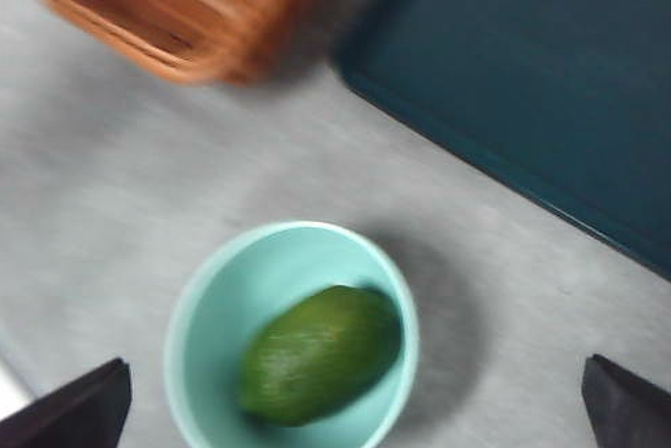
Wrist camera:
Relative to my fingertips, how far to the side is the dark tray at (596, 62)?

Right 5 inches

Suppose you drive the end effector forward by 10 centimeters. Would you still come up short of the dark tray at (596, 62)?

Yep

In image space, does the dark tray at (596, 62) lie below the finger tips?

Nope

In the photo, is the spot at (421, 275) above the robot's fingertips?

Yep

